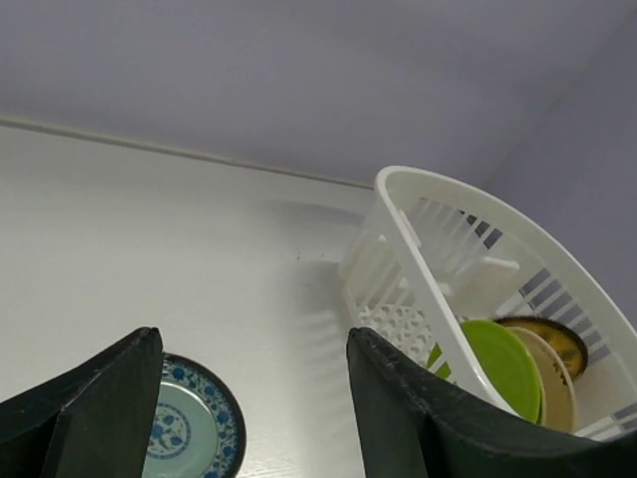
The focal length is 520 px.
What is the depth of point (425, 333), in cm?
69.0
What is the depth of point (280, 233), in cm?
71.7
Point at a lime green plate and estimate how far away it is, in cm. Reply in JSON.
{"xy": [503, 357], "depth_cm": 52.4}
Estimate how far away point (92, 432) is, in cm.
9.3
